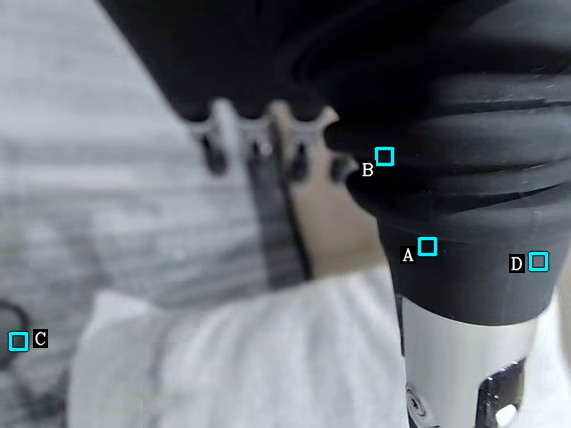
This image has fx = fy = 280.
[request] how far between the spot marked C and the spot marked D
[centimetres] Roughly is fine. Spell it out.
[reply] twenty-three centimetres
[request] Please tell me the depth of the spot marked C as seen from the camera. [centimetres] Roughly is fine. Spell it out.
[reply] fifteen centimetres
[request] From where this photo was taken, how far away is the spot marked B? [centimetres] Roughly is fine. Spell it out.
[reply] six centimetres
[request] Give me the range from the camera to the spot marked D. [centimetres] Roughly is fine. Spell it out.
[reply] seven centimetres
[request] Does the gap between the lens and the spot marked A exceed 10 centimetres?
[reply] nope
